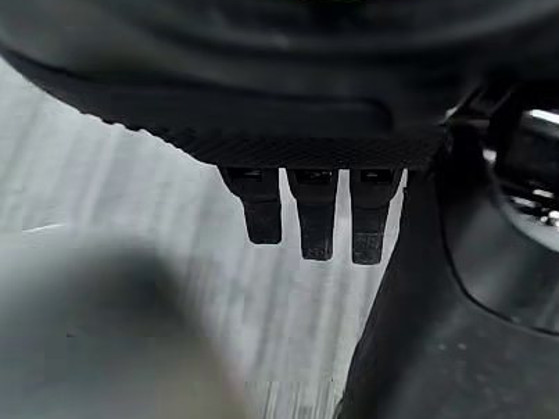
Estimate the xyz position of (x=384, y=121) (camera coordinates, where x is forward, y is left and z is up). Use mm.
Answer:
(62, -16, 13)

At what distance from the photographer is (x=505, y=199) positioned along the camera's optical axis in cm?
6.0

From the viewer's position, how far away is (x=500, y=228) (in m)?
0.059

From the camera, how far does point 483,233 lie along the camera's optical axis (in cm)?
6.1

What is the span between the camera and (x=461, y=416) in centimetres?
7.5

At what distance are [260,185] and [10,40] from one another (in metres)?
0.081

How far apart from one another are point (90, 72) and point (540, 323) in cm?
7.3

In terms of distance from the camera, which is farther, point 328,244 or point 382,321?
point 328,244

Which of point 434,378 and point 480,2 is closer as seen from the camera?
point 480,2

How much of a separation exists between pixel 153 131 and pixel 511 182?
2.31 inches

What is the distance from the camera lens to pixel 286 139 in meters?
0.078

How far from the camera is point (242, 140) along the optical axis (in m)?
0.081

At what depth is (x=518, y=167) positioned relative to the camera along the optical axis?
5.7 cm

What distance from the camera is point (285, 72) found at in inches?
2.22

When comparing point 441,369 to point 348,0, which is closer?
point 348,0

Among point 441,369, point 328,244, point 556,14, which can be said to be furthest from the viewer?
point 328,244

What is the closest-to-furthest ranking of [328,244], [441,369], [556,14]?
[556,14] → [441,369] → [328,244]

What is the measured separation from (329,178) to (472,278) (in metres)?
0.064

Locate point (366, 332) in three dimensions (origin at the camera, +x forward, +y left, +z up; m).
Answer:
(0.093, -0.020, -0.028)

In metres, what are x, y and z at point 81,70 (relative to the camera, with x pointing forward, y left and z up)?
(0.061, 0.025, 0.018)

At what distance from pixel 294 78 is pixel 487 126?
0.095 ft

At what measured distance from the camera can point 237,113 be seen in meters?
0.065
